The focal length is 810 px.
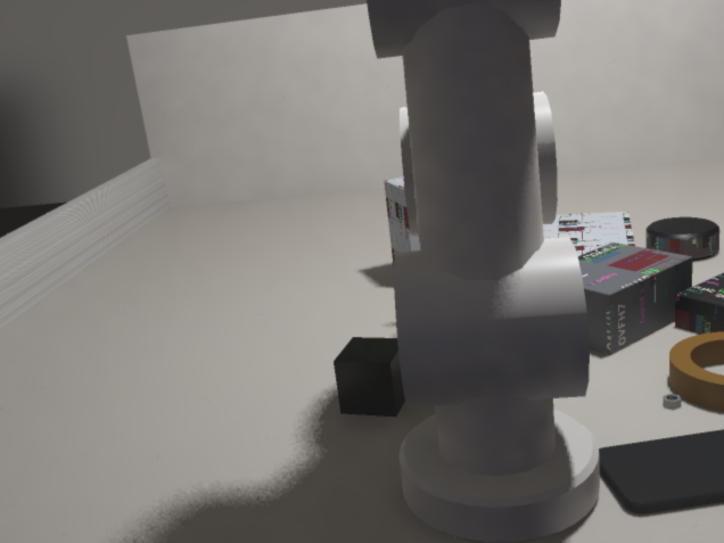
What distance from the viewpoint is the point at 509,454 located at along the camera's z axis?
53.9cm

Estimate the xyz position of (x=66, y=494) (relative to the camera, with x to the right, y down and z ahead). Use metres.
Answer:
(-0.240, 0.181, 0.648)

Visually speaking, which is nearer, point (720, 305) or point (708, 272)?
point (720, 305)

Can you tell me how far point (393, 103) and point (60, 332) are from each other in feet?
2.59

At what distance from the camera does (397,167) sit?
157.3cm

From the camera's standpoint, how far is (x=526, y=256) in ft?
1.69

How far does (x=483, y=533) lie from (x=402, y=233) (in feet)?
1.76

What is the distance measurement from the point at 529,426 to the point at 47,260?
0.87 meters

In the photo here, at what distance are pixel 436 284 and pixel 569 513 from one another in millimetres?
176

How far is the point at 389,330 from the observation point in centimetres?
89.7

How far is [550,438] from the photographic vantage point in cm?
55.8

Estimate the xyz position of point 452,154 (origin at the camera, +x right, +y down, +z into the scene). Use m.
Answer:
(0.056, -0.073, 0.505)

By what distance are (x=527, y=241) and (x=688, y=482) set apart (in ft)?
0.68

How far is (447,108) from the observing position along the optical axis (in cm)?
50.3

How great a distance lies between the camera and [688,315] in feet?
2.64

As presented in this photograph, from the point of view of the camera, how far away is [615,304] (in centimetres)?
76.4

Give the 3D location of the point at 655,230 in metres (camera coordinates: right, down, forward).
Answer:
(0.364, -0.051, 1.014)

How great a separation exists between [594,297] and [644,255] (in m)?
0.11

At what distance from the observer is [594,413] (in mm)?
676
